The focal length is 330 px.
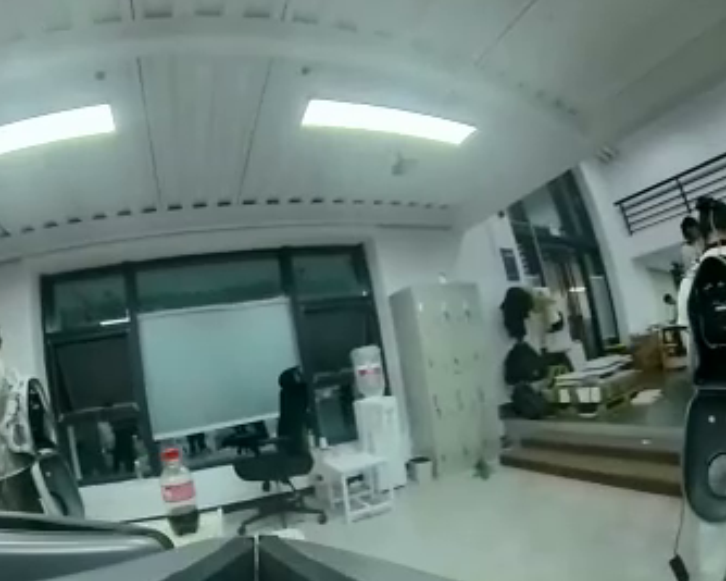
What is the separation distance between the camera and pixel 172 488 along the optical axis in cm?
42.4

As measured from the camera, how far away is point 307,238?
12.015 feet

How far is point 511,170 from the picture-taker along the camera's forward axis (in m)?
3.650

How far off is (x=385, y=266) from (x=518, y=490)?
252.9 cm

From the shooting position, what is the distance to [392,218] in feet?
13.101

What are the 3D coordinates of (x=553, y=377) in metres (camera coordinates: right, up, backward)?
(2.349, -0.924, -3.929)

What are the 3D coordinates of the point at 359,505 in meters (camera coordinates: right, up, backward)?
(0.062, -1.645, -2.263)

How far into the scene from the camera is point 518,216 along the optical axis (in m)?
5.749

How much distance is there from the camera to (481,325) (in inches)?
141.62

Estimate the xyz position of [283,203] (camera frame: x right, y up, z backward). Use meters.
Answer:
(-0.770, 0.909, -3.389)

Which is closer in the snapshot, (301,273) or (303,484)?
(303,484)

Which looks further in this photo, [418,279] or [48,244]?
[418,279]

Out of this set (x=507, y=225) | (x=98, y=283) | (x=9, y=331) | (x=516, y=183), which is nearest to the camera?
(x=9, y=331)

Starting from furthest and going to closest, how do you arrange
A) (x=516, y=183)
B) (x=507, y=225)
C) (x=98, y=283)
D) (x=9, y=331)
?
(x=507, y=225), (x=516, y=183), (x=98, y=283), (x=9, y=331)

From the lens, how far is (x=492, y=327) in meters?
4.253

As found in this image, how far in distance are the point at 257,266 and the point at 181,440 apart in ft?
6.583

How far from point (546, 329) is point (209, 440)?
4.544 meters

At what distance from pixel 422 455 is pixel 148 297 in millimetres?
3189

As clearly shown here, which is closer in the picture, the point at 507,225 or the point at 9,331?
the point at 9,331

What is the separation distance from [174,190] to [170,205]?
0.239m

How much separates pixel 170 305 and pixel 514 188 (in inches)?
149.18

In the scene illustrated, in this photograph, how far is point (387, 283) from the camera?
12.408ft

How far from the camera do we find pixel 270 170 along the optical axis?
2826 mm
